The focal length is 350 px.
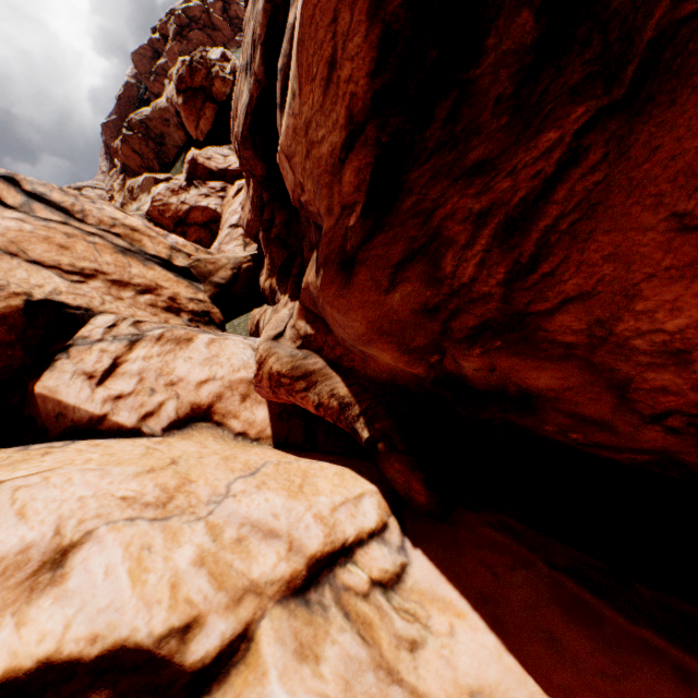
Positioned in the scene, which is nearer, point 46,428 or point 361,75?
point 361,75

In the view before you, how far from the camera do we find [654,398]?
154 inches

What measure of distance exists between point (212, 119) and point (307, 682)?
250ft

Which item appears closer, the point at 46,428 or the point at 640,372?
the point at 640,372

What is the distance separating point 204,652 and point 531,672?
4.50 metres

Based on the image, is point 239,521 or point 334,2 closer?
point 334,2

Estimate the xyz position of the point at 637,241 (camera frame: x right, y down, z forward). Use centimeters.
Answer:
(294, -110, 356)

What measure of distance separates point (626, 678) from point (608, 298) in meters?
4.25

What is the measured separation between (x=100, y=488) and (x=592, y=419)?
29.5 feet

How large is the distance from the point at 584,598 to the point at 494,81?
23.0ft

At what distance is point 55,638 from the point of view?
16.9 ft

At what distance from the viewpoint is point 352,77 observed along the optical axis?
16.1ft

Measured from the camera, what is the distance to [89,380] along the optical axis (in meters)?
11.4

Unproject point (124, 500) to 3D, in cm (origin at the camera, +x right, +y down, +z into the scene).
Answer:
(-449, 303, 700)

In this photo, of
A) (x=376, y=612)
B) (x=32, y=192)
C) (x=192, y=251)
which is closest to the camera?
(x=376, y=612)

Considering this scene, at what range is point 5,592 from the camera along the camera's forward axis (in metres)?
5.50

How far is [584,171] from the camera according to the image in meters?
4.01

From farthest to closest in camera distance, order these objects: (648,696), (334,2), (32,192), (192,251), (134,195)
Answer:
(134,195), (192,251), (32,192), (334,2), (648,696)

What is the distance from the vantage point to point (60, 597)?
5559 millimetres

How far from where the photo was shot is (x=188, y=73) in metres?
58.3

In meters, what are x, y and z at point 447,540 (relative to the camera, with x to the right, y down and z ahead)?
(1.80, 3.48, 6.35)

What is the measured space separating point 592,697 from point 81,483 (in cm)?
901

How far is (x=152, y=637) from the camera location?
5188 millimetres
